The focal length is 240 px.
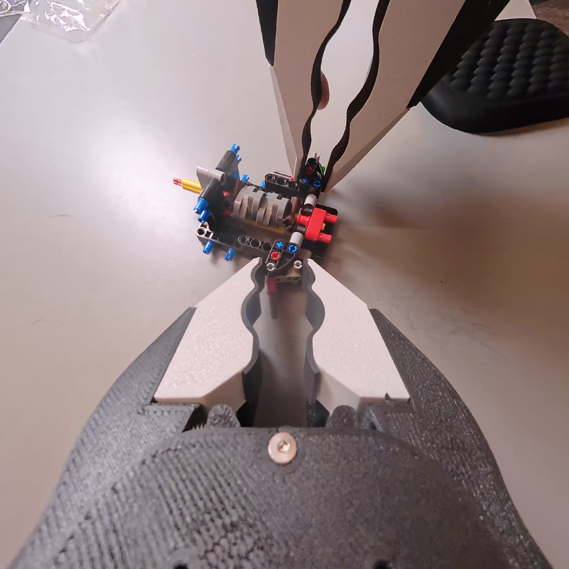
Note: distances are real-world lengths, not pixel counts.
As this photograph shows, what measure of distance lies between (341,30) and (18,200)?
350 mm

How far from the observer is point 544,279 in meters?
0.174

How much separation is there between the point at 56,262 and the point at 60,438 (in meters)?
0.108

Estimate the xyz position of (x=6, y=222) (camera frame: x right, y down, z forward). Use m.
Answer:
(-0.197, -0.044, 0.169)

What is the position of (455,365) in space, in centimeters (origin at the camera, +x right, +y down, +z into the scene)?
(10.8, 5.1, 15.1)

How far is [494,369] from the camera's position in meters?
0.151

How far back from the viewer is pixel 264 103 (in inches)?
8.72

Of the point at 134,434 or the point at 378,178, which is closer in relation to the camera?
the point at 134,434

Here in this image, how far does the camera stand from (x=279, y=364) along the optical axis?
5.76 inches

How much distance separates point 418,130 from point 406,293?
16.2cm

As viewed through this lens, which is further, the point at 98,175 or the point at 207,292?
the point at 98,175

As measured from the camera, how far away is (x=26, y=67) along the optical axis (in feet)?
0.725

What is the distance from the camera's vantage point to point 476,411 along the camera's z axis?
0.143 metres

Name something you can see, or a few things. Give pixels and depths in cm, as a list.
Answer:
- worktop (92,123): 20.3 cm

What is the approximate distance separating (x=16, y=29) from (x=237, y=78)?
0.228 meters

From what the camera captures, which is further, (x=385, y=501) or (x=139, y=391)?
(x=139, y=391)

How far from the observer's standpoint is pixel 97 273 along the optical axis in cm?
16.0

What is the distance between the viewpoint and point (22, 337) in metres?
0.144
